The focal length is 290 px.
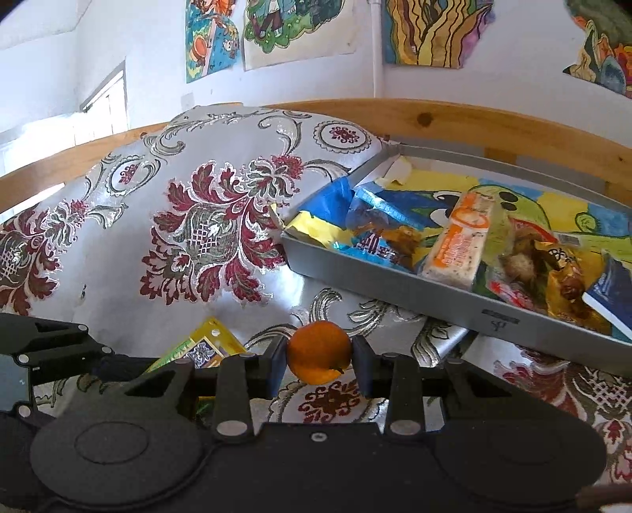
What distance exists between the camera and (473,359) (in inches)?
6.28

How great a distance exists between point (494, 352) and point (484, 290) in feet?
0.131

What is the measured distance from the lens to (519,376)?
13.8cm

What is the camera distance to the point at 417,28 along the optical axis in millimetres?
322

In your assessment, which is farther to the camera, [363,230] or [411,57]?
[411,57]

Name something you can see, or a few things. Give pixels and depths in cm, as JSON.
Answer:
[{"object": "grey tray", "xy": [414, 294], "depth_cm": 18.1}]

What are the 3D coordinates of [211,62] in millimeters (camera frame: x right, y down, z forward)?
(-267, -516, 556)

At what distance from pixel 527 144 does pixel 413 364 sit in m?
0.355

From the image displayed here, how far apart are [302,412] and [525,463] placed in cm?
13.7

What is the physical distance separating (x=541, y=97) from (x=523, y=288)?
337 millimetres

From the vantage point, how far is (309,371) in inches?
5.10

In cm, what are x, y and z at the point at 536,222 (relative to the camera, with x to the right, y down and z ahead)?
(23.0, -5.3, 24.8)

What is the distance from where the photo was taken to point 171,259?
241 mm

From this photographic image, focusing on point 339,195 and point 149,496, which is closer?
point 149,496

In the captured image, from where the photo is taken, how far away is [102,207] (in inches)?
11.04

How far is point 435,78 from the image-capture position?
0.355m

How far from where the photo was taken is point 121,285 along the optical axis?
0.212 meters

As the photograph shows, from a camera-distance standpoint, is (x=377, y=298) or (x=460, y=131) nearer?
(x=377, y=298)
